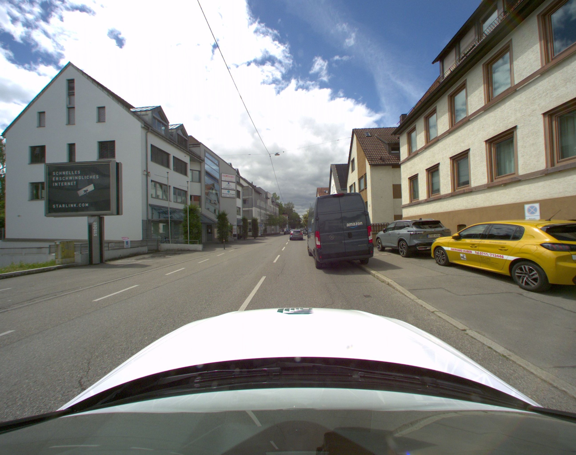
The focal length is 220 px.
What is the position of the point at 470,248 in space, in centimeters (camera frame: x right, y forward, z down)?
(486, 585, 59)

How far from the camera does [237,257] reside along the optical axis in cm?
1297

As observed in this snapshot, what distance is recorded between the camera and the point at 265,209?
6308 centimetres

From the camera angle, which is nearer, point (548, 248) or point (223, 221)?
point (548, 248)

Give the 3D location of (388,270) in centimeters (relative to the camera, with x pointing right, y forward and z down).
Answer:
(308, 690, 141)

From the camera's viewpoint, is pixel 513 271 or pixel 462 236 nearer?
pixel 513 271

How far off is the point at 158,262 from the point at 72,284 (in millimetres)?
4634

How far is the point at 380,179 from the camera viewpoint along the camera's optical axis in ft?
66.4

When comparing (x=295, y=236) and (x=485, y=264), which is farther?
(x=295, y=236)

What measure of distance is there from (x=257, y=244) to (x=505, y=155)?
2144 centimetres

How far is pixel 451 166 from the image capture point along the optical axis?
985 cm

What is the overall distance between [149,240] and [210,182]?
1730cm

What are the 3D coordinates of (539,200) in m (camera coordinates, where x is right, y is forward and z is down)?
(7.22, 6.30, -0.73)

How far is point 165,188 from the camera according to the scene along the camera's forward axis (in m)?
22.0

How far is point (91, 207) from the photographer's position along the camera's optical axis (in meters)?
11.3

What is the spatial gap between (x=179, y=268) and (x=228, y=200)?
20882 mm

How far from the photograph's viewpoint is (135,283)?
7.07 m

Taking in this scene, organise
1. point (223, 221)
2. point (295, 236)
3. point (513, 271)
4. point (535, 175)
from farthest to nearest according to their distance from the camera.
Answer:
point (295, 236) → point (223, 221) → point (535, 175) → point (513, 271)

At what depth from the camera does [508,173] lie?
7319 millimetres

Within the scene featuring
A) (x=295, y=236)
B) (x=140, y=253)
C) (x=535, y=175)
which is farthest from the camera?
(x=295, y=236)

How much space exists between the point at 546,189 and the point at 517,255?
3251 mm

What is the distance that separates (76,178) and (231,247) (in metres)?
11.8

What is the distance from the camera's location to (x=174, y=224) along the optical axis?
2231 cm
